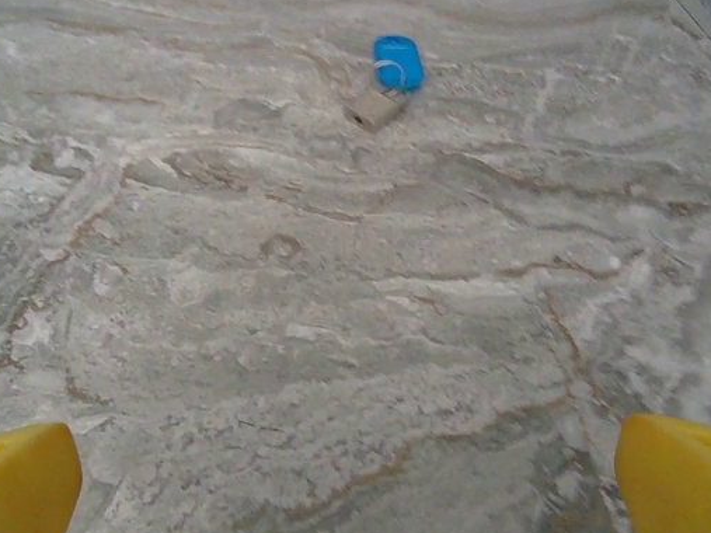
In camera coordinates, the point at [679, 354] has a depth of 0.19 meters.
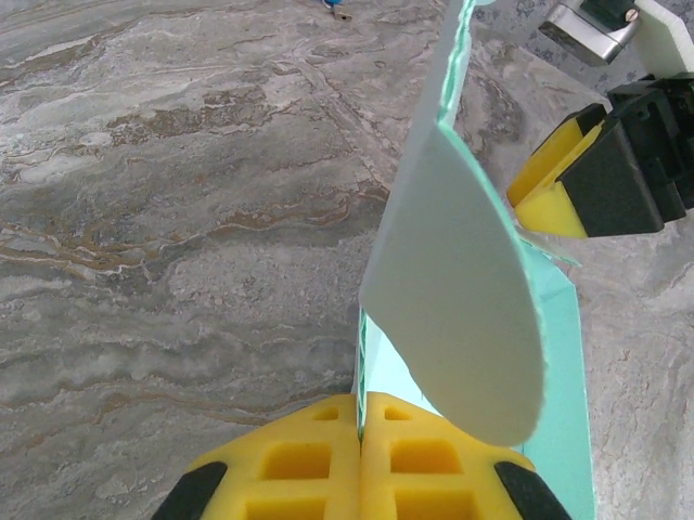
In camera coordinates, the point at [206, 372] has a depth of 0.20 meters.
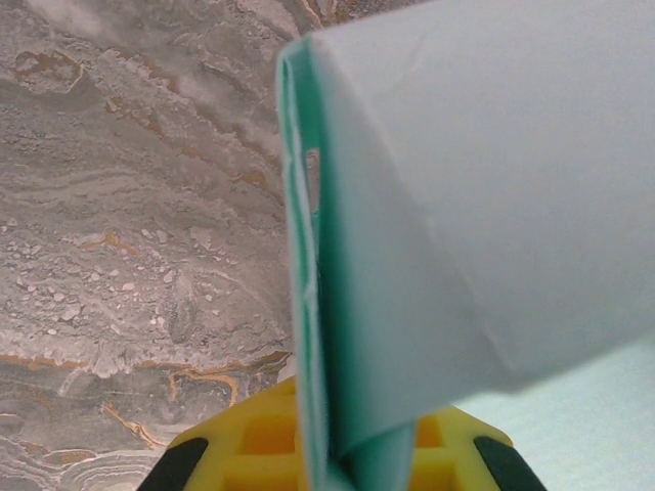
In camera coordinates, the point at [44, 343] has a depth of 0.15 meters.
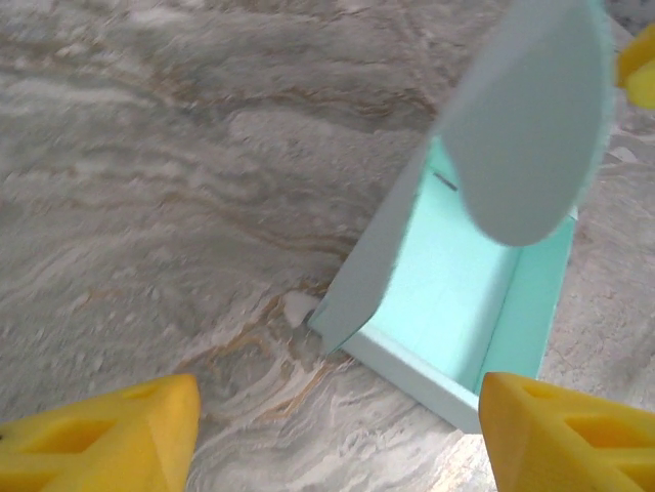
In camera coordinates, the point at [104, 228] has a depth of 0.20 meters.
